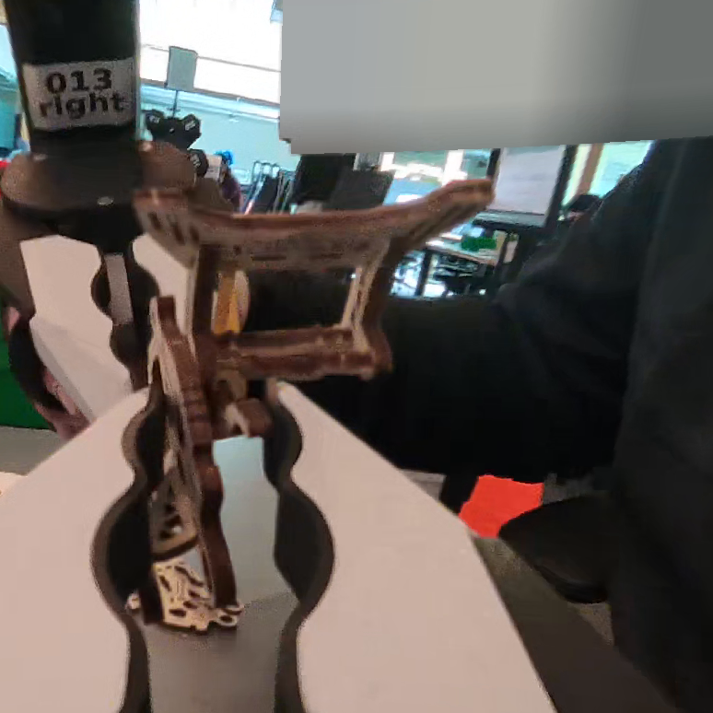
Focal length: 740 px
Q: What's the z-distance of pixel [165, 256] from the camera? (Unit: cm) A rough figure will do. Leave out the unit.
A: 25
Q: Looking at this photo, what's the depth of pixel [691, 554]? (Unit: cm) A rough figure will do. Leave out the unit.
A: 31
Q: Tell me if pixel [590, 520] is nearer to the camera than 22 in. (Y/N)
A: Y
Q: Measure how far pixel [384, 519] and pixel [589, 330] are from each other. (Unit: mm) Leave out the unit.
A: 382
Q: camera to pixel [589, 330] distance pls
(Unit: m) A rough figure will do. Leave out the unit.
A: 0.46
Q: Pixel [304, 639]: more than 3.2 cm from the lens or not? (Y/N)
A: Y
